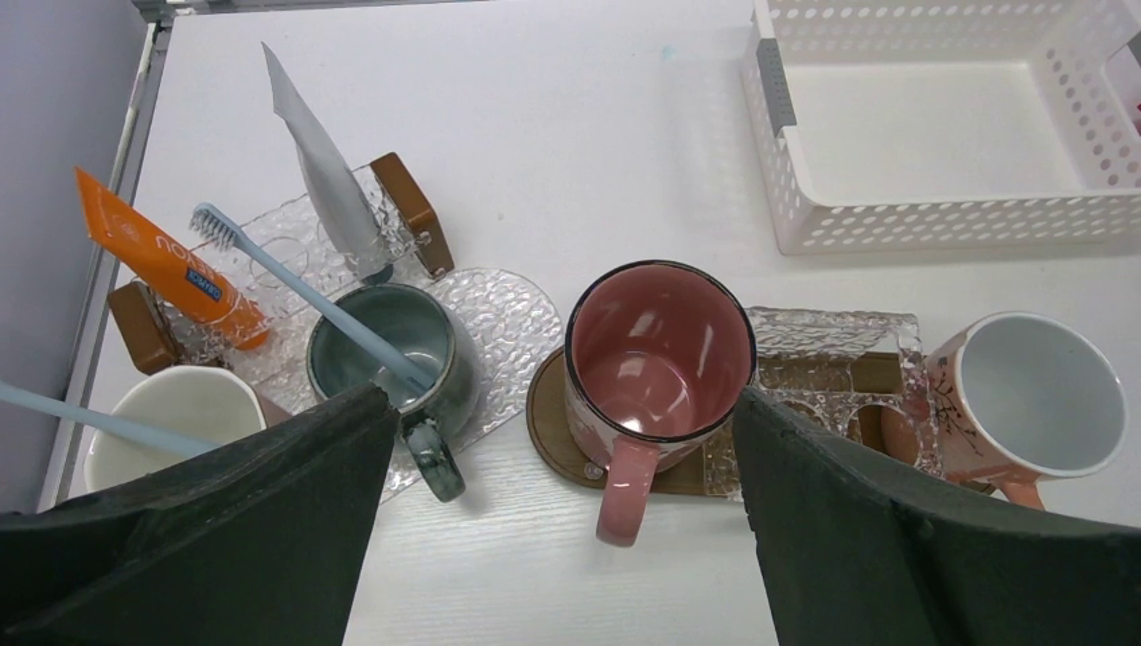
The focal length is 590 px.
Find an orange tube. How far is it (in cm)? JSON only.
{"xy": [191, 285], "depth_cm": 31.7}
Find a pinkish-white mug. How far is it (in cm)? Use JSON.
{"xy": [1032, 413], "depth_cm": 30.7}
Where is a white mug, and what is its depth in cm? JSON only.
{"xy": [191, 400], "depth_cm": 29.4}
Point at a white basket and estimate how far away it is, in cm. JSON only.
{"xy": [957, 141], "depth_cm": 48.8}
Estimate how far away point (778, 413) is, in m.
0.118
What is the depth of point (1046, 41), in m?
0.503
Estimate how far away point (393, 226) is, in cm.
37.0
